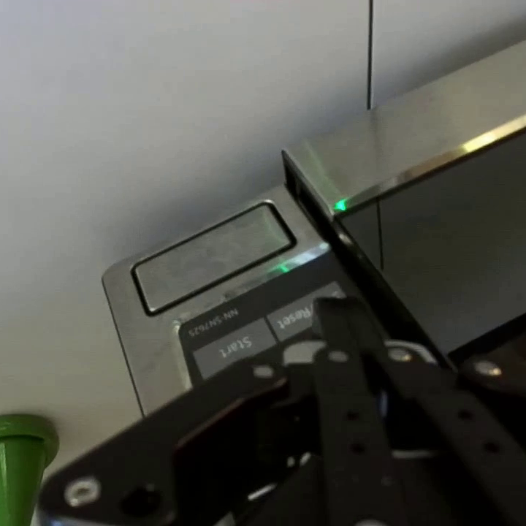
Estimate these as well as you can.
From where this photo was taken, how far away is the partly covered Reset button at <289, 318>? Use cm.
approximately 19 centimetres

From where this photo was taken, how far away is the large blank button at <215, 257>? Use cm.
approximately 21 centimetres

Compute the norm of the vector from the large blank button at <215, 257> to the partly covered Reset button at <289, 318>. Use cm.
approximately 4 centimetres

